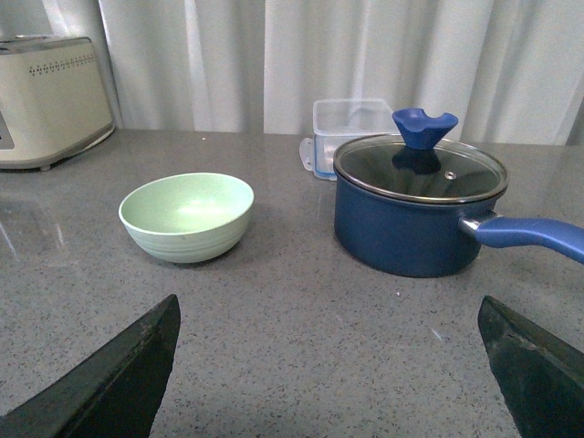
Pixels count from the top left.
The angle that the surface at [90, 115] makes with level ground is 90°.
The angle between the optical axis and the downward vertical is 60°.
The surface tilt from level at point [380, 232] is 84°.
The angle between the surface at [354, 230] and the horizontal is 86°.
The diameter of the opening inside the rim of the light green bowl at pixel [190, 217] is 126 mm.
